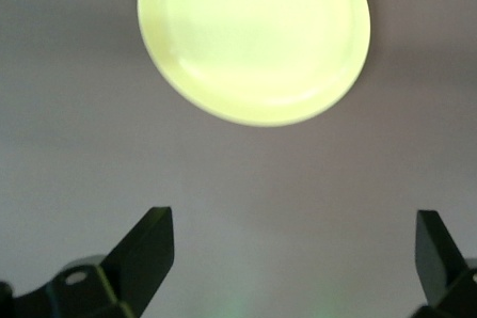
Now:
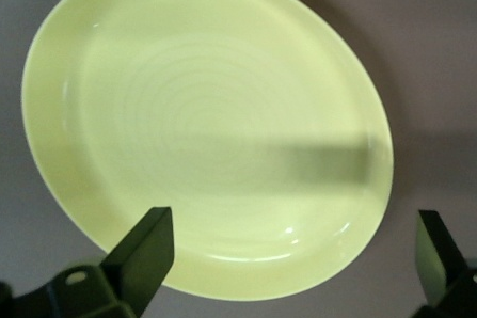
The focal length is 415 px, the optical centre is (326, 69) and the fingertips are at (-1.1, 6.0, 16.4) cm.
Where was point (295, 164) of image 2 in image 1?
[301, 49]
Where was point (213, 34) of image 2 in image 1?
out of view
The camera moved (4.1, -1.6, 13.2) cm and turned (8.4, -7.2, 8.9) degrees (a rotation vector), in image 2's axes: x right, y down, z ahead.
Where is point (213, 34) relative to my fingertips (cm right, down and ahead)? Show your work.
Same point in image 1: out of view, so can't triangulate
Estimated depth ≈ 19.1 cm
Right of the camera = (x - centre x) * depth / focal length = (213 - 326) * 19.1 / 415 = -5.2 cm
Down from the camera = (y - centre y) * depth / focal length = (34 - 69) * 19.1 / 415 = -1.6 cm
From the fingertips = (right, down, depth) - fingertips = (-5.2, -1.6, 19.1) - (-1.1, 6.0, 16.4) = (-4.1, -7.6, 2.7) cm
Would closing now pinch that exact spot? no
